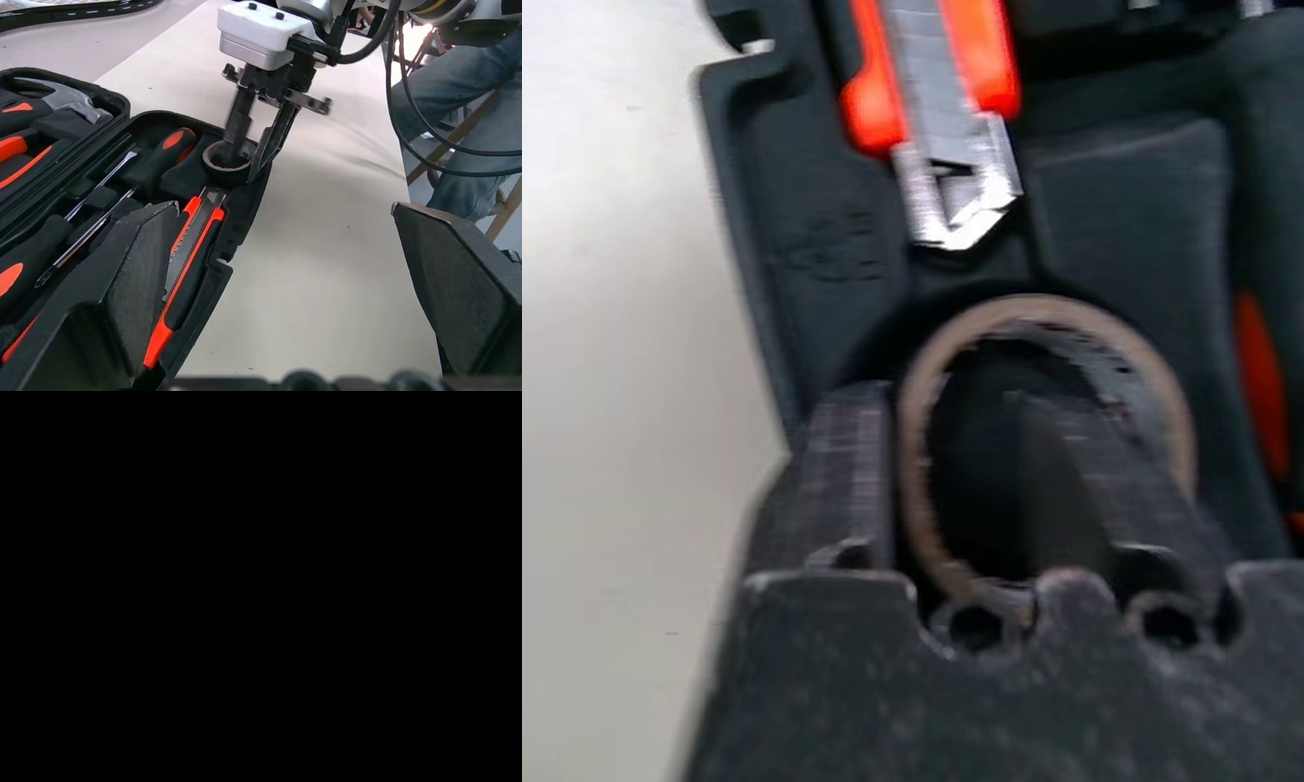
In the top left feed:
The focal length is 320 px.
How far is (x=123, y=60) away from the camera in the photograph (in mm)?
387

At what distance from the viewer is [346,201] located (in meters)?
0.303

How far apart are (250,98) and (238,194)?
0.246 ft

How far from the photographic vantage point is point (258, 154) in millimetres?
258

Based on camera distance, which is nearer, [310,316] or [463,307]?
[463,307]

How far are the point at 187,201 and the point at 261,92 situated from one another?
97mm

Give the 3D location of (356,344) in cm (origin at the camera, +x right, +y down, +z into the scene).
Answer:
(6.1, 9.6, 20.7)

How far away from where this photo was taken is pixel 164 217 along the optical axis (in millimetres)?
92

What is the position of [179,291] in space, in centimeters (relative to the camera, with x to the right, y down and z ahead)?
(-4.9, 5.7, 19.3)

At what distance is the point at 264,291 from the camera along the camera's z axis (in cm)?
22.2

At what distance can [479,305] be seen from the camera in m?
0.065

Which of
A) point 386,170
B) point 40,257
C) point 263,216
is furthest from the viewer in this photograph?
point 386,170

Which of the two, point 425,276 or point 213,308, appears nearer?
point 425,276

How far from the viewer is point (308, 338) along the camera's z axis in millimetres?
205

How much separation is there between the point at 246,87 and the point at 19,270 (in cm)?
17.2

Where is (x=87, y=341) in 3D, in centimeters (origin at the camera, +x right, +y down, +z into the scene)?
(-3.2, 2.7, 5.9)

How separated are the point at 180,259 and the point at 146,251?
139 mm

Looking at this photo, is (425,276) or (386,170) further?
(386,170)

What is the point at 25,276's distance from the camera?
0.173 meters

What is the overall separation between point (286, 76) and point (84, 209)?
0.528ft

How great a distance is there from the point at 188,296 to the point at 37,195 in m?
0.117

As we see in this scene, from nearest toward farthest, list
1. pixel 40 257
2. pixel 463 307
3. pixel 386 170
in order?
1. pixel 463 307
2. pixel 40 257
3. pixel 386 170

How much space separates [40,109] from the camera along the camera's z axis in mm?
265
